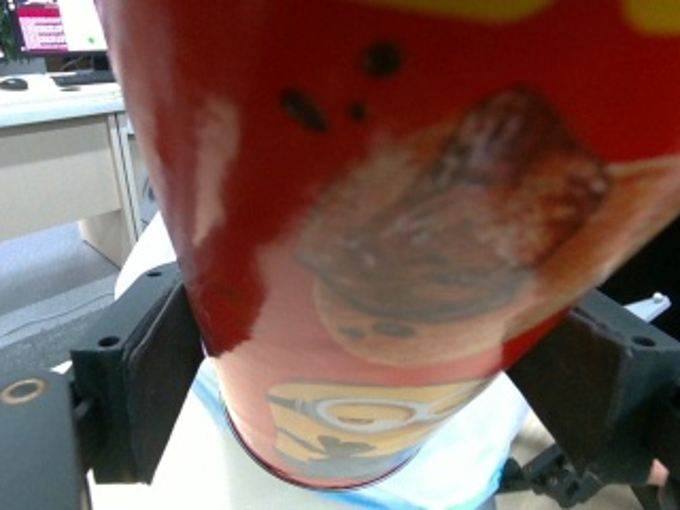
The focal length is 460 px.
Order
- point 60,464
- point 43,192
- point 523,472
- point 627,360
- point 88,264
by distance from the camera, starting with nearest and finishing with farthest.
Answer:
point 60,464 < point 627,360 < point 523,472 < point 43,192 < point 88,264

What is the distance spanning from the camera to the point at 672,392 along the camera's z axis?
2.89 inches

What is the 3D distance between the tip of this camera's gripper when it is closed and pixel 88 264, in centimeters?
209.5

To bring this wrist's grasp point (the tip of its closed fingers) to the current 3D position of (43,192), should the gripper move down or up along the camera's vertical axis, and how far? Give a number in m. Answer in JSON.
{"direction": "up", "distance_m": 0.211}

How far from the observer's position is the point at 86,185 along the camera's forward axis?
1518 millimetres

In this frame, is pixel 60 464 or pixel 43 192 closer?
pixel 60 464

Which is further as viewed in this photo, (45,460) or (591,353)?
(591,353)

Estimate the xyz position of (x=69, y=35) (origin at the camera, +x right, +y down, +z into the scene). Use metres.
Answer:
(-0.988, -0.803, 1.601)

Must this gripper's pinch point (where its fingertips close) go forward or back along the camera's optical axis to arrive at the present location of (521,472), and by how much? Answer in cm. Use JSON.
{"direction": "forward", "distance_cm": 22.2}

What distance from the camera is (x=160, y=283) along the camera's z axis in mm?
84

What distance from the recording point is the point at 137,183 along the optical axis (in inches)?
64.19

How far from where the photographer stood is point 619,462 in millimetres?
77

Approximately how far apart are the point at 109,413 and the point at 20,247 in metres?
2.414

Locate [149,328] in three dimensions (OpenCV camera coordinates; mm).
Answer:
(-31, 12, 73)

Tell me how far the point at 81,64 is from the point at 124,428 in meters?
2.046

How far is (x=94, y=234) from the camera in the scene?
194.0cm

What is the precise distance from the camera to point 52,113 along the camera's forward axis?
1.350 meters

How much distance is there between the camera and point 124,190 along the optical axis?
1.592m

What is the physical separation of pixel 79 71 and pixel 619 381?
203.4 cm

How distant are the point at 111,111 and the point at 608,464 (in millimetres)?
1683

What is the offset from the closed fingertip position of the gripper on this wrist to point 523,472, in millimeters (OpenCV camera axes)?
(126, 148, 220)

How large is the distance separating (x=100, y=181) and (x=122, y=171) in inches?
3.23

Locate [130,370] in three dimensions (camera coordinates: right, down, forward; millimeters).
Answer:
(-31, 17, 66)

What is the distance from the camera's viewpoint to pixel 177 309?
0.082 meters

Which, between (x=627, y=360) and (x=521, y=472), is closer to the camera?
(x=627, y=360)

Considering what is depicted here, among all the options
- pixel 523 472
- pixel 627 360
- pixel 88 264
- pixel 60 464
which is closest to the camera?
pixel 60 464

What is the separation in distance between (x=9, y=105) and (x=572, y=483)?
1.600 m
